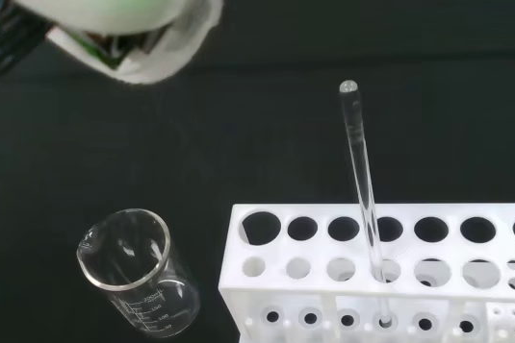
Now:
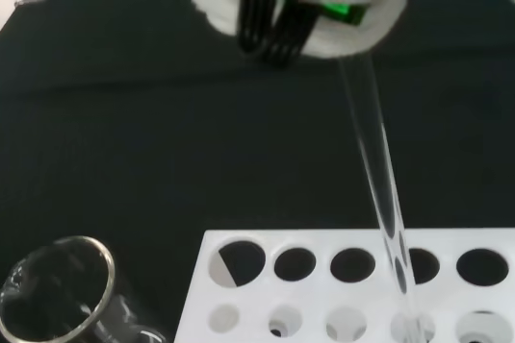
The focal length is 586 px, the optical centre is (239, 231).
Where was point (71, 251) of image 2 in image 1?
[131, 219]
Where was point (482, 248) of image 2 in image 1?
[431, 216]
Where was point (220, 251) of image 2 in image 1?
[245, 219]
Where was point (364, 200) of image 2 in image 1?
[342, 175]
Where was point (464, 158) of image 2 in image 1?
[418, 142]
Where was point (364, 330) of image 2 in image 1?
[353, 273]
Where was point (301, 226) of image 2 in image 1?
[294, 196]
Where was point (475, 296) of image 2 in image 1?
[426, 249]
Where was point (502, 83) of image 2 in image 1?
[448, 81]
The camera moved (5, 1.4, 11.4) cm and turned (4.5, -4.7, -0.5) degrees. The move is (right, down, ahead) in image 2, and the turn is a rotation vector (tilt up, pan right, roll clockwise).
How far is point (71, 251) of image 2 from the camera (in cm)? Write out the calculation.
In image 1: (131, 219)
Lens distortion: small
With the camera's turn undone = (131, 219) rotated by (-4.5, 4.7, 0.5) degrees = (180, 264)
Disparity in x = 180 - 71 = 109 px
Pixels from centre = 180 - 239 = -59 px
Depth = (focal length * move right - pixels from centre * move ahead) / disparity = (586 * 5 - (-59) * 11.4) / 109 = (2930 - (-672.6)) / 109 = 3602.6 / 109 = 33.1 cm
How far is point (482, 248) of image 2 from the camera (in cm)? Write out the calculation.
In image 1: (431, 216)
Lens distortion: small
With the camera's turn undone = (431, 216) rotated by (-4.5, 4.7, 0.5) degrees = (486, 264)
Disparity in y = 264 - 248 = 16 px
Pixels from centre = 264 - 231 = 33 px
Depth = (focal length * move down - pixels from centre * move ahead) / disparity = (586 * 1.4 - 33 * 11.4) / 16 = (820.4 - 376.2) / 16 = 444.2 / 16 = 27.8 cm
